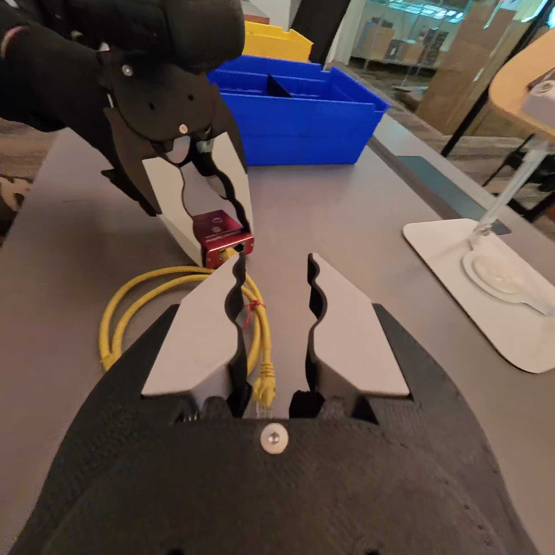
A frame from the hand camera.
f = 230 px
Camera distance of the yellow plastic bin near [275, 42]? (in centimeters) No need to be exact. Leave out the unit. 67
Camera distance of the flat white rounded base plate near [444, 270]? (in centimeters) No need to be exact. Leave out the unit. 31
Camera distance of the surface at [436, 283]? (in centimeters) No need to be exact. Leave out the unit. 30
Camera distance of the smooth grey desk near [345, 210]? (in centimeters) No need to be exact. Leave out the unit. 36
